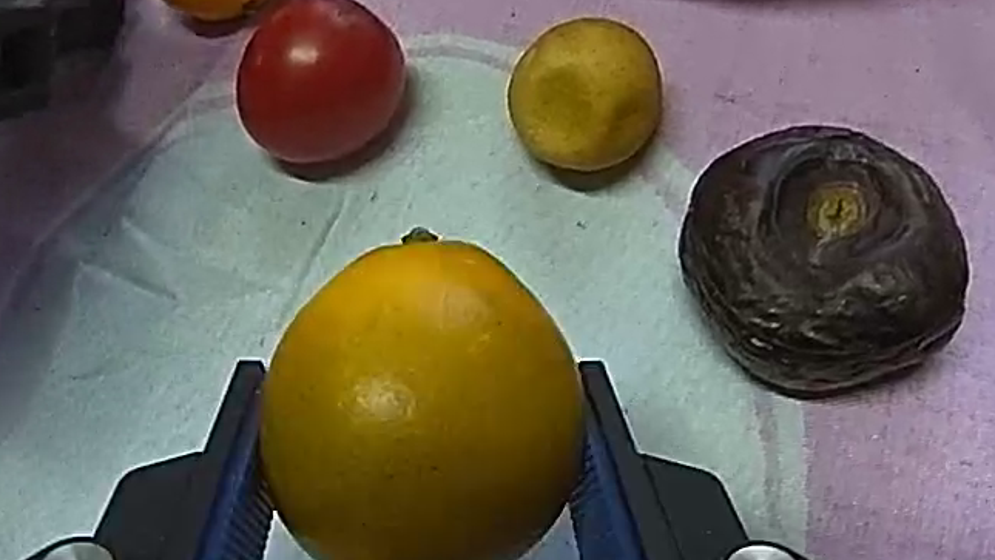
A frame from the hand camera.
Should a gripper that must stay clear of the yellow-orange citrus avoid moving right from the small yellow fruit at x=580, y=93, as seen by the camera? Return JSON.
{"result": "no"}
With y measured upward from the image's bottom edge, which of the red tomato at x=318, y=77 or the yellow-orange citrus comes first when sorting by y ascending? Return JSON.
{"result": "the yellow-orange citrus"}
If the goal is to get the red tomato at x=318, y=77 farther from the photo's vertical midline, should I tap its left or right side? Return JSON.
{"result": "right"}
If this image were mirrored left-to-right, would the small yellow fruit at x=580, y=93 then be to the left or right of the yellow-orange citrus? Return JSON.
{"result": "left"}
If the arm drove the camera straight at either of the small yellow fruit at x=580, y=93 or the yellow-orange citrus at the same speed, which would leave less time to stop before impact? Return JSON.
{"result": "the yellow-orange citrus"}
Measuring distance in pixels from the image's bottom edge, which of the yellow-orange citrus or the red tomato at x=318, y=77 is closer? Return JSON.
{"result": "the yellow-orange citrus"}
